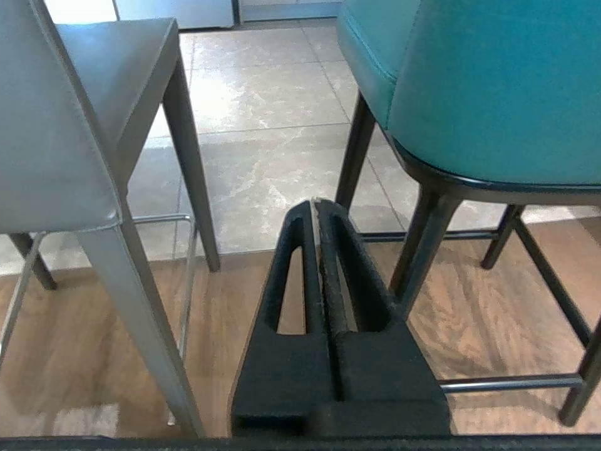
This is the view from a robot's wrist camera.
Question: Nearer to camera: the grey stool seen at <5, 125>, or the spot at <57, 315>?
Answer: the grey stool seen at <5, 125>

Question: If I'm looking through this camera, how far away is the spot at <114, 332> in cm? Roughly is fine.
Answer: 83 centimeters

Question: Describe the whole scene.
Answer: A closed black gripper reaches in from the bottom of the view, between two tall seats. The one on the left is grey with a metal footrest, and the one on the right is teal with dark legs and rails. The floor is brown and wood-look nearby, changing to shiny pale grey tiles farther back.

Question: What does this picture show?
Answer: A black gripper points forward between a grey seat and a teal seat, over a floor that is part wood-look and part tile.

Question: Quick one: the spot at <59, 414> or the spot at <520, 336>, which is farther out from the camera?
Answer: the spot at <520, 336>

Question: Estimate how far from the lens the teal stool seen at <506, 88> is. [cm] Roughly is fine.
Answer: 28 centimeters

